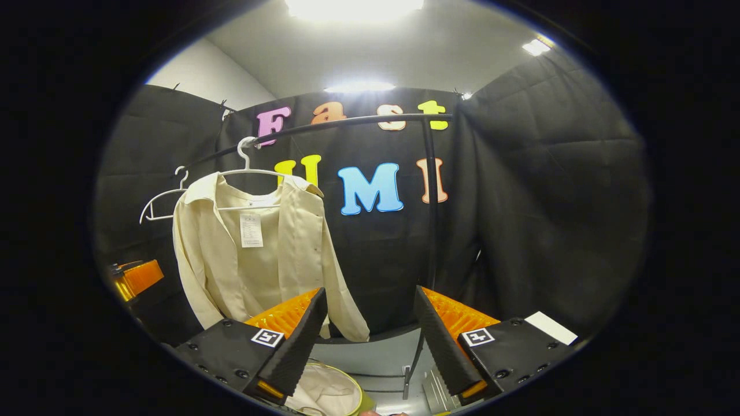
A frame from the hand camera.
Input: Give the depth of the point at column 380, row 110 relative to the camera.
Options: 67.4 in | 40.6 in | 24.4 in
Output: 40.6 in
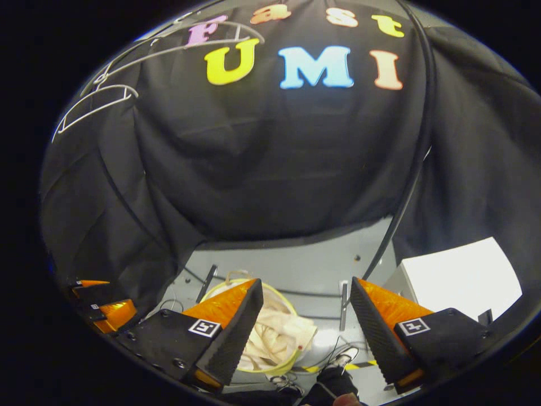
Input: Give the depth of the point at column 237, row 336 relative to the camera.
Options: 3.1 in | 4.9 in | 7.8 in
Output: 3.1 in
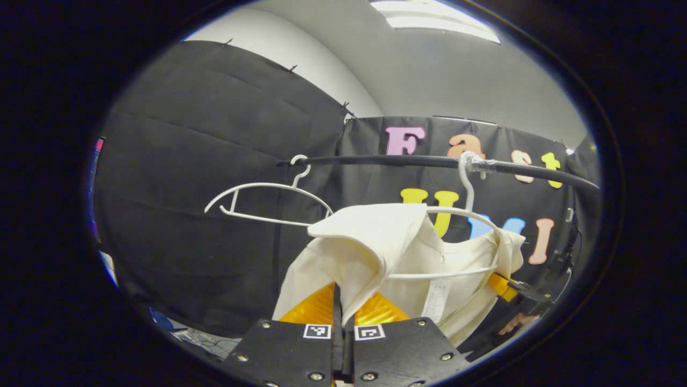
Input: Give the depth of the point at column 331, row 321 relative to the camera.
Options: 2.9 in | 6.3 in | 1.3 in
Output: 2.9 in
